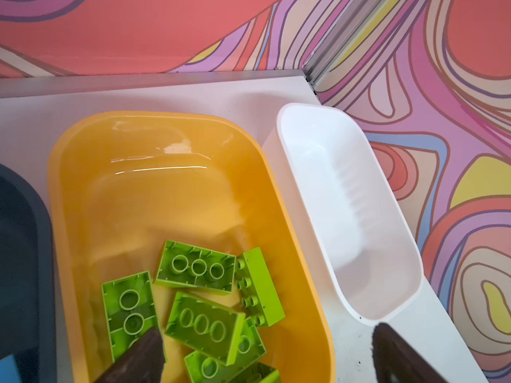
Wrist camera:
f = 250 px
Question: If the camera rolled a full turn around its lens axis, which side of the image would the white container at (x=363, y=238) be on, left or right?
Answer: right

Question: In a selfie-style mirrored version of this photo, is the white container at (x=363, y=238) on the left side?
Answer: yes

